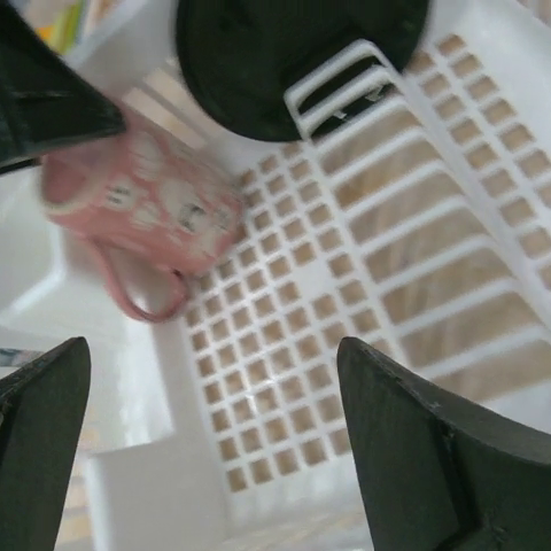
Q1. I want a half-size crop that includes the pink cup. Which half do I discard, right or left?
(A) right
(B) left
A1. (A) right

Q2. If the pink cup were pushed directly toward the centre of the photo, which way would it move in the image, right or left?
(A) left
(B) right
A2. (B) right

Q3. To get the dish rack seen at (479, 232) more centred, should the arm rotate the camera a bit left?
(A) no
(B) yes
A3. (A) no

